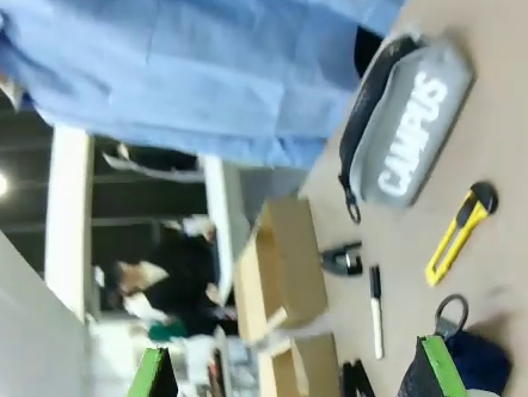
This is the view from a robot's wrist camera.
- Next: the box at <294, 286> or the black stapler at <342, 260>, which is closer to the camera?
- the black stapler
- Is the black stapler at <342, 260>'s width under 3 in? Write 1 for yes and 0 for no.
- 1
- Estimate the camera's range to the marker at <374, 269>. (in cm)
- about 62.0 cm
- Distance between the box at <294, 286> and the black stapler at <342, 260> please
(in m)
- about 0.146 m
